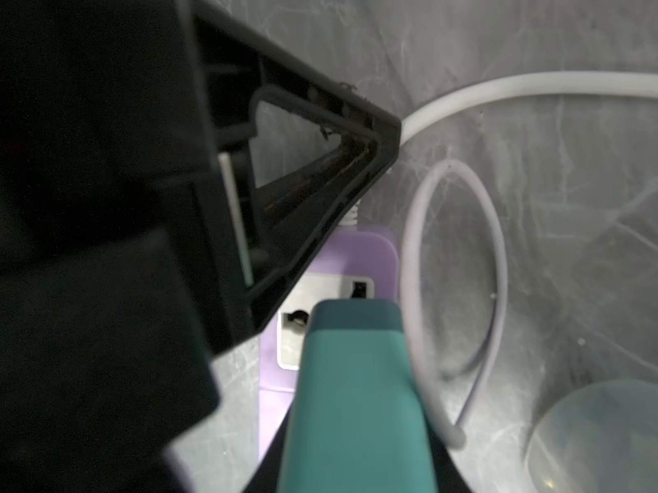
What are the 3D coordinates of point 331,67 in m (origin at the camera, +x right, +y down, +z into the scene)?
(0.001, -0.057, 0.092)

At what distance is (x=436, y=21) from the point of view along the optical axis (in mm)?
84

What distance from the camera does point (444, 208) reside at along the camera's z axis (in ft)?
0.306

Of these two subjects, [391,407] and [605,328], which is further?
[605,328]

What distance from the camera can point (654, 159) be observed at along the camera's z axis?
0.261 ft

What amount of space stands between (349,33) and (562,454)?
0.161m

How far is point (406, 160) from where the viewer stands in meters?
0.093

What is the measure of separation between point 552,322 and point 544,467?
54 millimetres

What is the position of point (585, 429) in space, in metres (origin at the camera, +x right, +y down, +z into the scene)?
(0.094, 0.063, 0.096)

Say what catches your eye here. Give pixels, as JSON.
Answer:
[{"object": "teal plug adapter", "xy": [355, 383]}]

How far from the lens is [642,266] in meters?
0.086

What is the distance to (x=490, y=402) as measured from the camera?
101 millimetres

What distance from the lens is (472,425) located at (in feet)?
0.338

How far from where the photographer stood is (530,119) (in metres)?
0.084

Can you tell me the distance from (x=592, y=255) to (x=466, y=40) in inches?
3.11

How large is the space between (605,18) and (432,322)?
0.104 meters

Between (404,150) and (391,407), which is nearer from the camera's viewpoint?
(391,407)

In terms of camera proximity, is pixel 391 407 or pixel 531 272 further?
pixel 531 272
